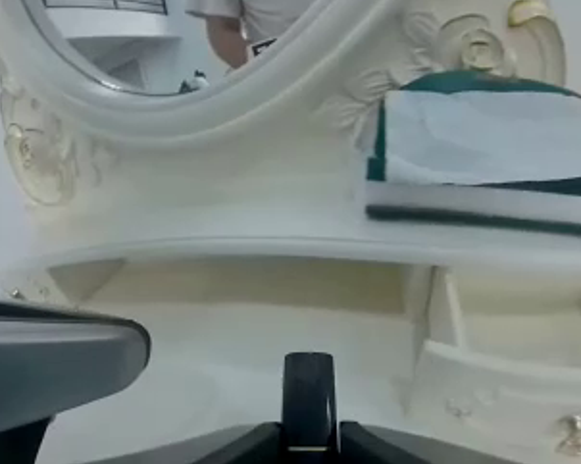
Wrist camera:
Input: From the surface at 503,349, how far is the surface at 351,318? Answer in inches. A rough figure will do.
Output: 5 in
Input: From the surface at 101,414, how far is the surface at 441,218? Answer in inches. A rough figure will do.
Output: 11 in
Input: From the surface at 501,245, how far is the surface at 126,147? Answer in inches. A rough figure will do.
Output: 14 in
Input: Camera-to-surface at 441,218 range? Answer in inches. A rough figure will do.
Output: 6 in
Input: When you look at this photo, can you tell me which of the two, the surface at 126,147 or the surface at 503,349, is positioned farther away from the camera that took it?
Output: the surface at 126,147
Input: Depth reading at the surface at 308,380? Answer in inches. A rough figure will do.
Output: 4 in
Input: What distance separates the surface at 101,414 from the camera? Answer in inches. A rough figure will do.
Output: 7 in
